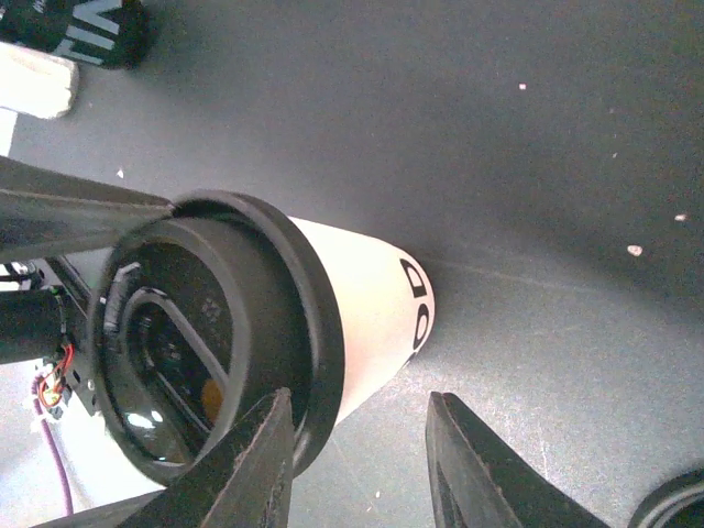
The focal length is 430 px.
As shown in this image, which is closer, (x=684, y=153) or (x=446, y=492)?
(x=446, y=492)

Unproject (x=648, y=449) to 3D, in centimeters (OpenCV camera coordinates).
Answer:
(10.8, 6.6, 15.3)

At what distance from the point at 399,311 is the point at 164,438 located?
0.082m

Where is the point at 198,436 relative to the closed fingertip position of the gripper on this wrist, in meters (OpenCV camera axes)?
(-0.041, 0.010, 0.013)

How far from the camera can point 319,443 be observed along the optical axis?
10.4 centimetres

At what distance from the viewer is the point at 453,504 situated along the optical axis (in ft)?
0.264

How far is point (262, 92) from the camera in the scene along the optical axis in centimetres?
26.6

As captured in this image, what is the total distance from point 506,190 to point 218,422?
0.146 m

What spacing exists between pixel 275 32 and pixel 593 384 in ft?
0.828

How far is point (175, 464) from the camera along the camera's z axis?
109 millimetres

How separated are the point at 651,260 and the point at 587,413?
62 millimetres

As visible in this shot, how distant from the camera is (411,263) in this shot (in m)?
0.193

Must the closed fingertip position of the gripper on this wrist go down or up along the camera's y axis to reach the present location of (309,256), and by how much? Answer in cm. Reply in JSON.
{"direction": "up", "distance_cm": 3.5}

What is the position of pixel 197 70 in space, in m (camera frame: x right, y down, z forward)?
(-0.106, -0.138, 0.303)

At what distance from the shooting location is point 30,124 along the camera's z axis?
47.3cm

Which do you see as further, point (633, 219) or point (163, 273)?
point (633, 219)

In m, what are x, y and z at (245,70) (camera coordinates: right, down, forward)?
(-0.065, -0.125, 0.275)

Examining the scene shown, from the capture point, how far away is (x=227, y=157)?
28.3cm

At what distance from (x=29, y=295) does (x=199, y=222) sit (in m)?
0.352

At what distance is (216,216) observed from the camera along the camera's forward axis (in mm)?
116

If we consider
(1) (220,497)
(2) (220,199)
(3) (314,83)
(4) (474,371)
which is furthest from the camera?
(3) (314,83)

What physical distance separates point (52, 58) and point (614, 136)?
45.2 cm

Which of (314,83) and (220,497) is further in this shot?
(314,83)

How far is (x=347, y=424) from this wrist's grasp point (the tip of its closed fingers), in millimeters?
141

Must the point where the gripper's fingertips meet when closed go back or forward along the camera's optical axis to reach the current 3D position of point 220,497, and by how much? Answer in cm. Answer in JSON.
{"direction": "back", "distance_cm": 3.9}

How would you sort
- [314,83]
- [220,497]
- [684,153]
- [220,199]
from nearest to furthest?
[220,497]
[220,199]
[684,153]
[314,83]

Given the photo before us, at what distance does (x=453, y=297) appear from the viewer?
0.195m
